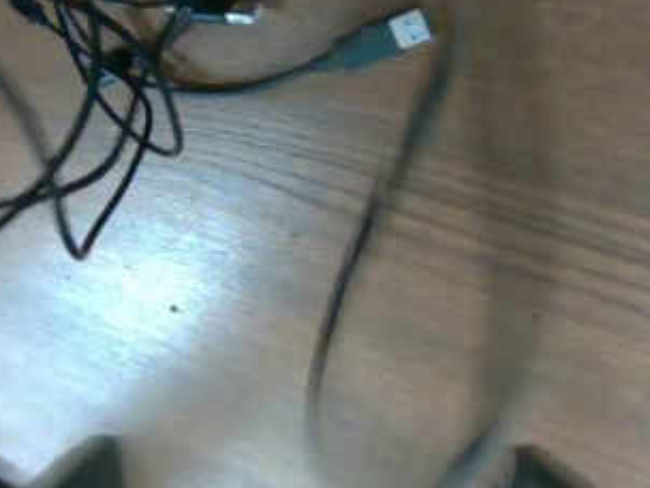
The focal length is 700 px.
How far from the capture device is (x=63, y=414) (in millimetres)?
479

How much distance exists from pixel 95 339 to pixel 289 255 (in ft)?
0.552

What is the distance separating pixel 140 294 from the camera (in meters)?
0.395

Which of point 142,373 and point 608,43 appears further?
point 142,373

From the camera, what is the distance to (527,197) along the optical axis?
0.266 m

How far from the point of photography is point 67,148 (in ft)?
1.257

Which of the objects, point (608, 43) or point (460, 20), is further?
point (460, 20)

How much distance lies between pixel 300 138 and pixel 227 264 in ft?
0.275

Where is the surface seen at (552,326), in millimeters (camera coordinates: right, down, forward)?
(91, 33, 279)

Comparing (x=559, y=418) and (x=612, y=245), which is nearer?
(x=612, y=245)

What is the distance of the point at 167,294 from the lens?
0.384 meters

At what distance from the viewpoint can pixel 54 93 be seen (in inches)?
14.68

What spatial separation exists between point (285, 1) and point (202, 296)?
6.37 inches

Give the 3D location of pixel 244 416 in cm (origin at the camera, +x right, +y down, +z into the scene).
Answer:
(-4.5, 9.5, 38.7)

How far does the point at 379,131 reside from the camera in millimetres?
287

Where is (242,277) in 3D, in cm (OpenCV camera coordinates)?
(-4.2, 1.6, 35.2)

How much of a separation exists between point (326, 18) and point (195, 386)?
0.223 m

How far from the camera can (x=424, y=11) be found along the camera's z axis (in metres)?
0.260

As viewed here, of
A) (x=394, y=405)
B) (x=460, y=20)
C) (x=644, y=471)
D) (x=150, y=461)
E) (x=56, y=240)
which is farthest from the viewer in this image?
(x=150, y=461)

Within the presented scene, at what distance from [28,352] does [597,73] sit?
15.76 inches

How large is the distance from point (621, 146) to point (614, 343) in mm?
78

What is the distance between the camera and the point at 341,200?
30.8 centimetres

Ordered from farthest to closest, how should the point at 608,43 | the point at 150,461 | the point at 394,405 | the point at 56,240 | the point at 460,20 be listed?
the point at 150,461 → the point at 56,240 → the point at 394,405 → the point at 460,20 → the point at 608,43
